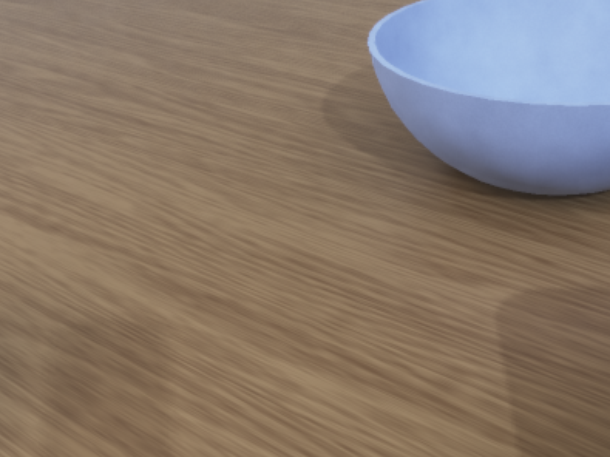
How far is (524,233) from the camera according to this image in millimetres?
328

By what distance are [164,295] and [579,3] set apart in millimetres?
263

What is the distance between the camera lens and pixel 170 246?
341mm

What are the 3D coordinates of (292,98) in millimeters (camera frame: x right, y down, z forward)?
(-7, -74, 477)

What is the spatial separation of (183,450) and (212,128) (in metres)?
0.240

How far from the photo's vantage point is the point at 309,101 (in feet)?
1.544

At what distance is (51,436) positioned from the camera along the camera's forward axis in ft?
0.811

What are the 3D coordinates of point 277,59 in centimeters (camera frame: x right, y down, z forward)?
(-1.7, -10.8, 53.8)

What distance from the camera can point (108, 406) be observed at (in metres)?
0.257

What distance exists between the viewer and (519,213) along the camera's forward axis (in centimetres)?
34.2

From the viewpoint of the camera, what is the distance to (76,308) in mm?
307

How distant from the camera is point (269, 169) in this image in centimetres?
39.8
